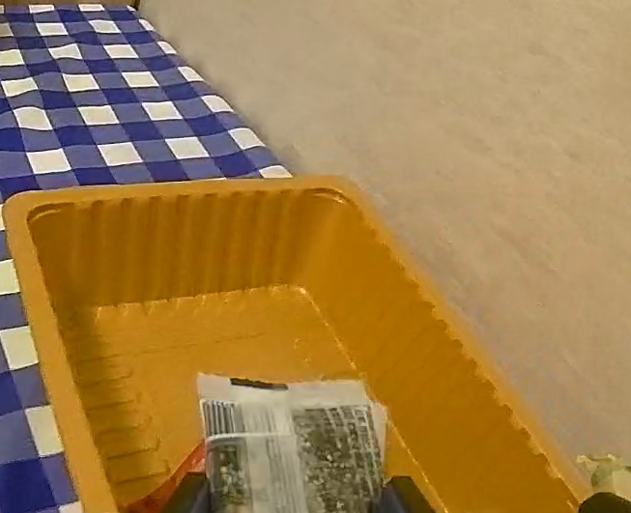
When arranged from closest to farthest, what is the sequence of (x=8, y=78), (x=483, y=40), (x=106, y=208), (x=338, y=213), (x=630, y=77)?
(x=630, y=77), (x=106, y=208), (x=483, y=40), (x=338, y=213), (x=8, y=78)

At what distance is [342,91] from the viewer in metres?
0.518

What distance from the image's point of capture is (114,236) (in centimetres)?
38.4

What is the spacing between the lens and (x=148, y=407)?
359 millimetres

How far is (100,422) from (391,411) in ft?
0.532

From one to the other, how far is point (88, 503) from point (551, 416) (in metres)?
0.279

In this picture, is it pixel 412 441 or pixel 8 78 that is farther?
pixel 8 78

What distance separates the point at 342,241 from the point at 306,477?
301 millimetres

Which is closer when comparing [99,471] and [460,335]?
[99,471]

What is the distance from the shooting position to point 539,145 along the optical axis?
0.390 m

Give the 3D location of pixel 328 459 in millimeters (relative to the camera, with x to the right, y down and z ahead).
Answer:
(3, 44, 154)

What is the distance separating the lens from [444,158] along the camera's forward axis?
17.74 inches

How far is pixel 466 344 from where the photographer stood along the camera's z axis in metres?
0.369

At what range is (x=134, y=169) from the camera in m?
0.518

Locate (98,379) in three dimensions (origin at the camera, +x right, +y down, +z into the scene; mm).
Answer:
(-114, 63, 362)

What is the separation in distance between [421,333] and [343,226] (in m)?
0.091

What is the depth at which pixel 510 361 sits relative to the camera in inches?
16.82

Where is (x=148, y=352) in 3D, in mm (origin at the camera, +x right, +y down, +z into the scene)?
(-92, 52, 388)

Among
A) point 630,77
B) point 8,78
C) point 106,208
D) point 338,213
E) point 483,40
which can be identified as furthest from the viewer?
point 8,78

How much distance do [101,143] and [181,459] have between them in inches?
11.24

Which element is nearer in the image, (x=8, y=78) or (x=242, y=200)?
(x=242, y=200)

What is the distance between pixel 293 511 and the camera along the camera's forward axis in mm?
143

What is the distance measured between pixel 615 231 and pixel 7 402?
32.7 centimetres
